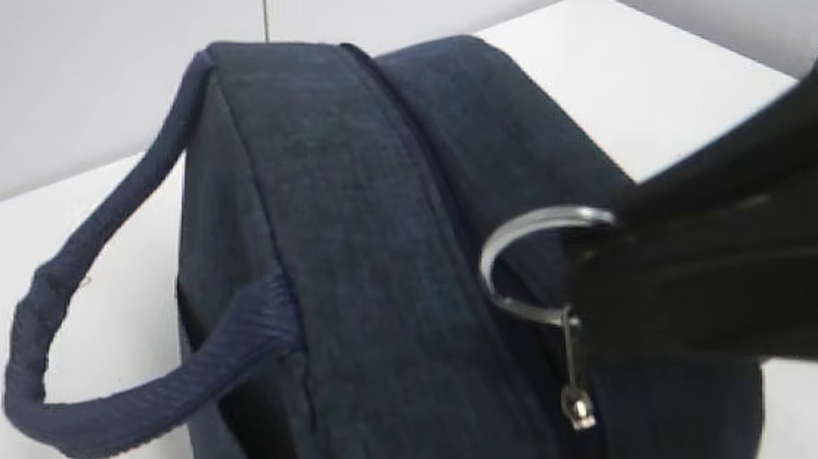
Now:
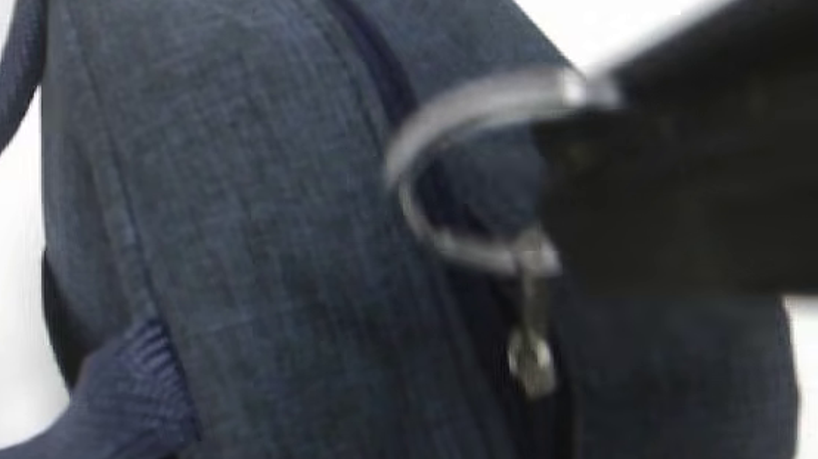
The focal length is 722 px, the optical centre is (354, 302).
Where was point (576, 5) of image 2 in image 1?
[604, 103]
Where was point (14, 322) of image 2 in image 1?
[105, 342]
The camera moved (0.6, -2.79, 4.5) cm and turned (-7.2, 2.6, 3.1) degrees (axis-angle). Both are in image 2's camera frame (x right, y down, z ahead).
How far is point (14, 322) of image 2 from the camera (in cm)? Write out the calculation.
In image 1: (105, 342)
Lens distortion: small
Corrected for the turn = (105, 342) rotated by (7.2, -2.6, -3.1) degrees = (68, 266)
Parallax in y = 266 - 322 = -56 px
Pixels from centre = 266 - 302 = -36 px
Depth = (focal length * move down - pixels from centre * move ahead) / parallax = (722 * (-2.79) - (-36) * 4.5) / (-56) = (-2014.38 - (-162)) / (-56) = -1852.38 / (-56) = 33.1 cm
